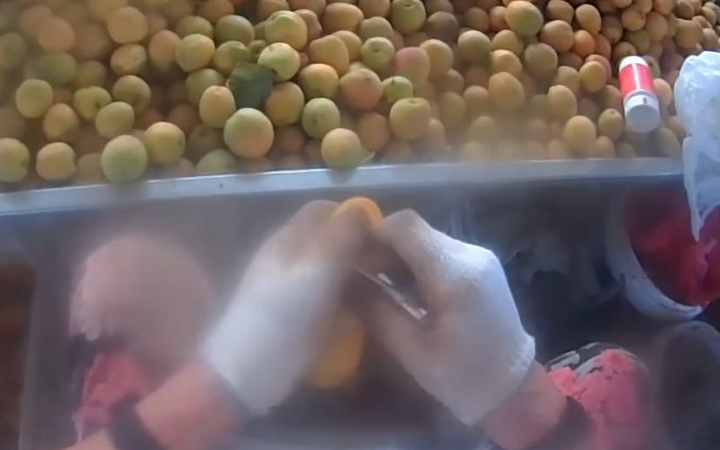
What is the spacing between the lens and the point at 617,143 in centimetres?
66.9

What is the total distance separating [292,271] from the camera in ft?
0.902

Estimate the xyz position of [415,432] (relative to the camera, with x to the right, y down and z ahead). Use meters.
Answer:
(0.040, 0.128, 0.318)

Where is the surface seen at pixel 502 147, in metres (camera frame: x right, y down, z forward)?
(0.183, -0.094, 0.652)

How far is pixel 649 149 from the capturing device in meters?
0.678

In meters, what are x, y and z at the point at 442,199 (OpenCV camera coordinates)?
(0.132, -0.039, 0.840)

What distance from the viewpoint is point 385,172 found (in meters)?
0.568

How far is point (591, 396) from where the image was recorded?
1.503 ft

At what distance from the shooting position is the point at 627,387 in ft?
1.500

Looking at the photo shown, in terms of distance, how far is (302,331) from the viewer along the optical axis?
27.5cm

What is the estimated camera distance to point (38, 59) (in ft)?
1.663

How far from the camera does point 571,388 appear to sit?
474 mm
